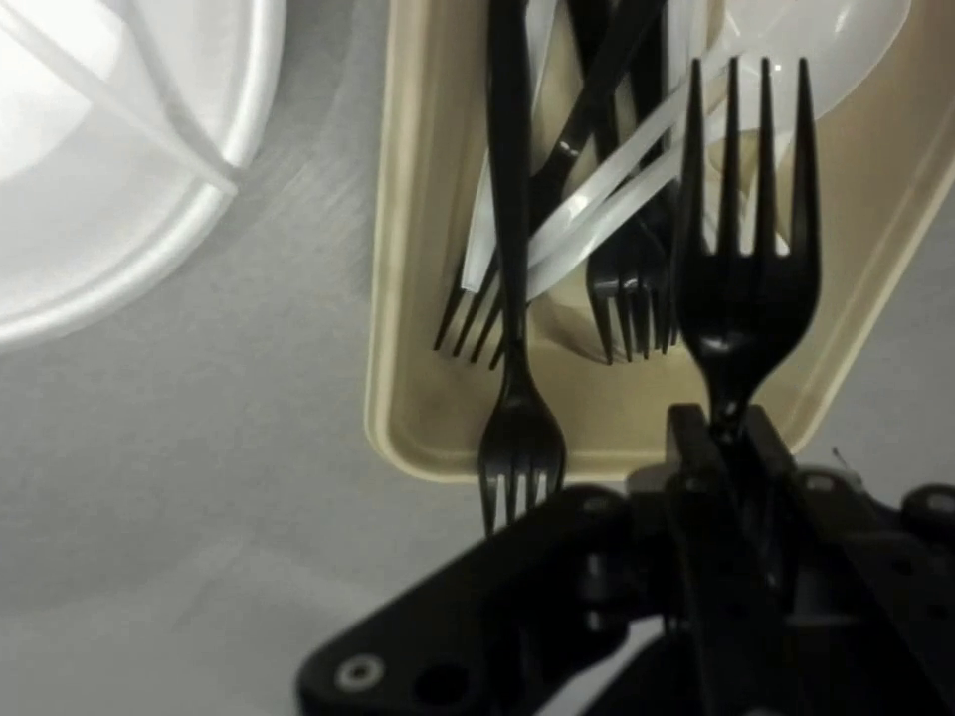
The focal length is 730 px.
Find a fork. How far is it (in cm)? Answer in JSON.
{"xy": [745, 294], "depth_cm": 15.6}
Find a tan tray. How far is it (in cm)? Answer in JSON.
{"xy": [899, 132], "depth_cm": 20.2}
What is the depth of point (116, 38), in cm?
17.4
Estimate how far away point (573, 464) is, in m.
0.240
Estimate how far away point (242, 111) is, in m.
0.168
